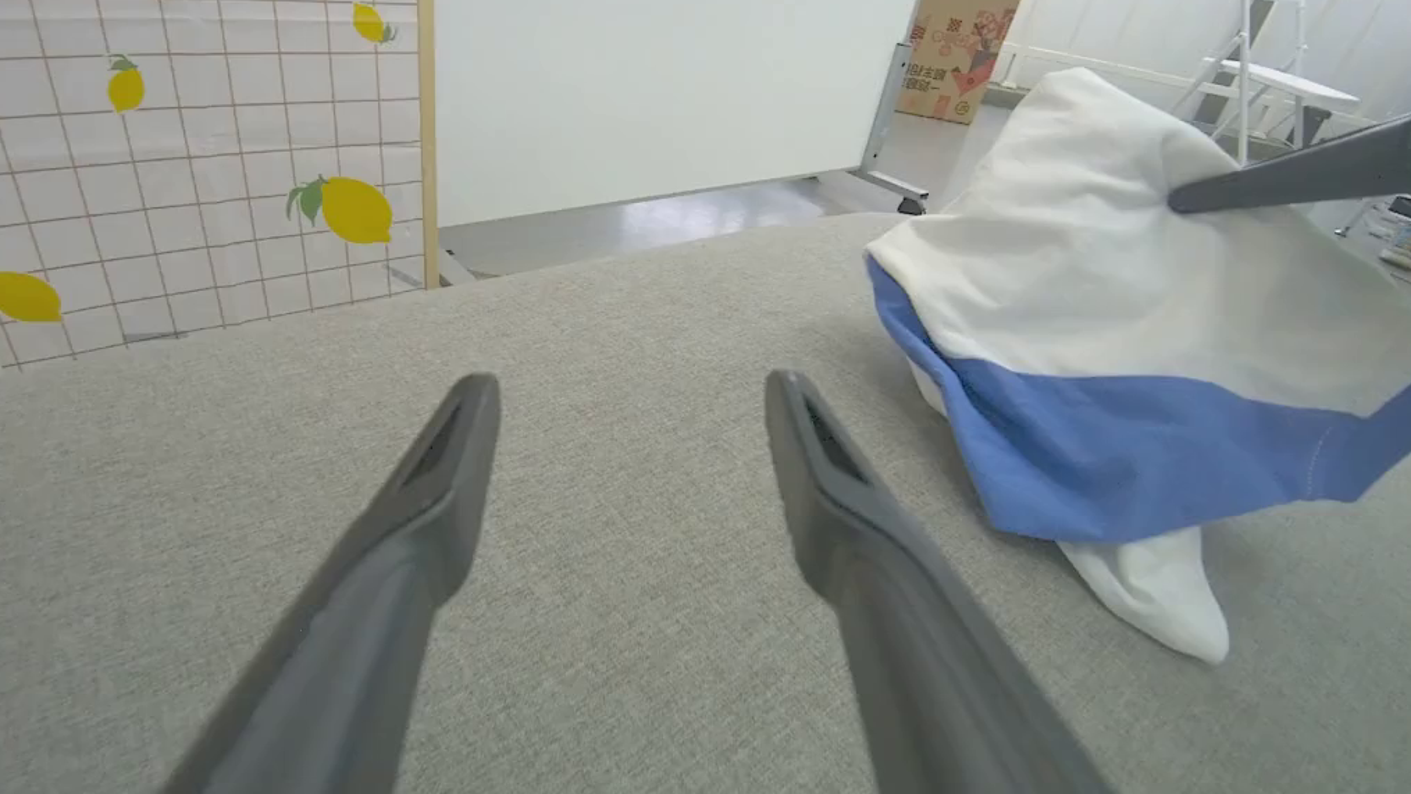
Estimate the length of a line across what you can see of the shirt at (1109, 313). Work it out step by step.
Real span ≈ 17.6 cm
Opposite edges: (972, 174), (1296, 503)
Apparent span = √((1296 − 972)² + (503 − 174)²) = 462 px
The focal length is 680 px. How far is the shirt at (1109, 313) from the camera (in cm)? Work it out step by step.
Depth = focal length × real span / apparent span = 680 × 17.6 / 462 = 25.9 cm
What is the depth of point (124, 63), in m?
0.61
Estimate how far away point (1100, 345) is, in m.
0.28
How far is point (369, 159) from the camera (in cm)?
78.9
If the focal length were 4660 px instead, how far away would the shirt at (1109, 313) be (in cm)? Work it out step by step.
Depth = focal length × real span / apparent span = 4660 × 17.6 / 462 = 177.5 cm
